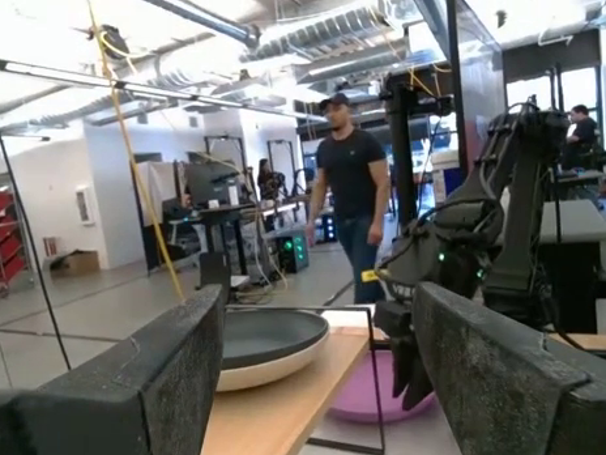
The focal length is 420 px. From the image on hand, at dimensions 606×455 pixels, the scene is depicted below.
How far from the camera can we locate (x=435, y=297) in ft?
0.307

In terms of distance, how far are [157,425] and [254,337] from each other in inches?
16.56

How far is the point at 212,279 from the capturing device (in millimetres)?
3922

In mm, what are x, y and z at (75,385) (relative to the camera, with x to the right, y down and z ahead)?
(-32, 22, 57)

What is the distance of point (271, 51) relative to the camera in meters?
4.252

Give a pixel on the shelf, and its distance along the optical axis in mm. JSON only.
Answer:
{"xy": [290, 386], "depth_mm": 393}

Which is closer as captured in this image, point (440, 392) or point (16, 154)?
point (440, 392)

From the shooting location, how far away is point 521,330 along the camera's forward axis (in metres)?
0.077

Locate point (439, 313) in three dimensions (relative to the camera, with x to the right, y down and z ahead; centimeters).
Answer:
(2.9, 1.8, 9.0)

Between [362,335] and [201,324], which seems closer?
[201,324]

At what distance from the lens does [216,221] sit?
13.271ft

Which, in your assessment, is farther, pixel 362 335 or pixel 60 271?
pixel 60 271

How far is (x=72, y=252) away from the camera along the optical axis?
529.3 centimetres

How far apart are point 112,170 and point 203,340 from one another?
5931 millimetres

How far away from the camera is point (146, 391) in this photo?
60mm

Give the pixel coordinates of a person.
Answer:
(355, 191)

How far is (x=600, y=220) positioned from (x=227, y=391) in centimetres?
99.9

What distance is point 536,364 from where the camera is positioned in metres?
0.064

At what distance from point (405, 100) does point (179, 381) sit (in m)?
1.138
